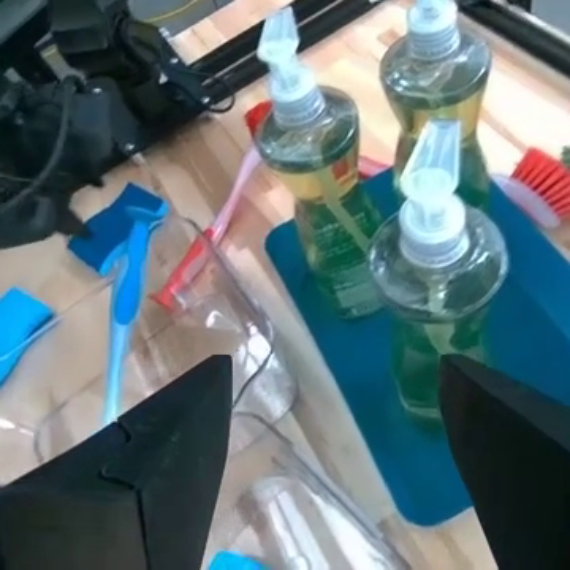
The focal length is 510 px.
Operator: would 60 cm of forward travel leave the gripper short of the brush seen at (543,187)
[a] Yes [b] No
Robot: [b]
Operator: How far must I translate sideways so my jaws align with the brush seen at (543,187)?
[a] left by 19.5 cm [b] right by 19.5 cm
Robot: [b]
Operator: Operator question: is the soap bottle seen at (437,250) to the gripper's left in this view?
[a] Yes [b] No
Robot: [b]
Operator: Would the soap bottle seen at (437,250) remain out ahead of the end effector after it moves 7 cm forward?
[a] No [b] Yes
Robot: [b]
